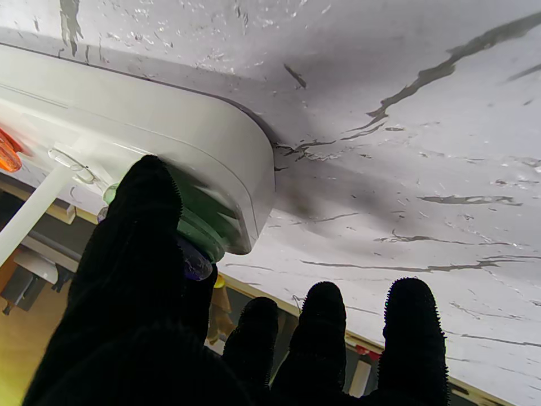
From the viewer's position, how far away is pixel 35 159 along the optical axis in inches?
7.34

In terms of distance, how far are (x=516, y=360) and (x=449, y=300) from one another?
0.082 metres

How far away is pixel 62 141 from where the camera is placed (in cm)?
13.2

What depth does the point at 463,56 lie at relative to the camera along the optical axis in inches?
2.90

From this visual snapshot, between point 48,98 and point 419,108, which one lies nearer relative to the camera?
point 419,108

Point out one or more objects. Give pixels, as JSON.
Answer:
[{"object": "green ring", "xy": [202, 226]}]

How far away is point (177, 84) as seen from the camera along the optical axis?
12.1 centimetres

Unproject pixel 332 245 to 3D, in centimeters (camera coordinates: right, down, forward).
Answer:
(3.6, 2.5, 18.7)

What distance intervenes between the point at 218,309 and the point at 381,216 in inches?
22.56

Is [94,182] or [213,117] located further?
[94,182]

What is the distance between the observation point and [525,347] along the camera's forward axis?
0.191 m

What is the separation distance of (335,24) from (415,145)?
4.4 centimetres

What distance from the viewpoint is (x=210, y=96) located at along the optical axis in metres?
0.119

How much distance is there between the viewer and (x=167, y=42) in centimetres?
10.5

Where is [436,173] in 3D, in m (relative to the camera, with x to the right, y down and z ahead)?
(0.053, -0.009, 0.106)

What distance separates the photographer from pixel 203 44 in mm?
99

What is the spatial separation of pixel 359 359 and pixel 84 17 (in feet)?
2.095

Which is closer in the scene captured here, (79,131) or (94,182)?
(79,131)
